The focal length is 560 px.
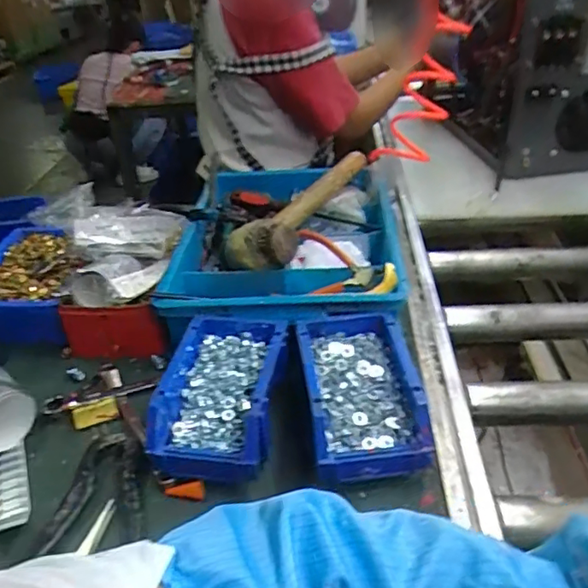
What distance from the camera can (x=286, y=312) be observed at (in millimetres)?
598

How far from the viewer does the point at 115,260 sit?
2.317 feet

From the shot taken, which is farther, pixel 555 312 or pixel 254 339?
pixel 555 312

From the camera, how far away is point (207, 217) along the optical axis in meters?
0.783

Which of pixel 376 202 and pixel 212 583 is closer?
pixel 212 583

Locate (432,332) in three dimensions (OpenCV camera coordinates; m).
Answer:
(0.174, 0.048, 0.700)

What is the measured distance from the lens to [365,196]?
84.0 cm

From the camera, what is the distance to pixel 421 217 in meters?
1.002

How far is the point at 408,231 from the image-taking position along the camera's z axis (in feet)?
2.985

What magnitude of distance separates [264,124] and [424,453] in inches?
32.42

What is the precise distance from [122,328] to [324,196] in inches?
13.48

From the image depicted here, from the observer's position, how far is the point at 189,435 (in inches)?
20.21

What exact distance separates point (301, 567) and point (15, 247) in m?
0.688

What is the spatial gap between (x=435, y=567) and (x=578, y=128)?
1.003m

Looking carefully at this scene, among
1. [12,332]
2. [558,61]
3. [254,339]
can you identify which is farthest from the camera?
[558,61]

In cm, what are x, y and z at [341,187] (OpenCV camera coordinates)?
(7.1, -15.9, 83.0)

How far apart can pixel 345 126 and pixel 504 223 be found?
15.21 inches

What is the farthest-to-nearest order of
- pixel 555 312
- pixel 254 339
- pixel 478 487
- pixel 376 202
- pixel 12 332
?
1. pixel 376 202
2. pixel 555 312
3. pixel 12 332
4. pixel 254 339
5. pixel 478 487

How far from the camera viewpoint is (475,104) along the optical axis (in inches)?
49.07

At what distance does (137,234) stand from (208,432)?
1.021 ft

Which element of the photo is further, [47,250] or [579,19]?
[579,19]

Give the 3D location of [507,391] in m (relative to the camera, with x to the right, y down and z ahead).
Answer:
(0.240, 0.110, 0.626)

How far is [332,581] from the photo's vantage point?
9.80 inches
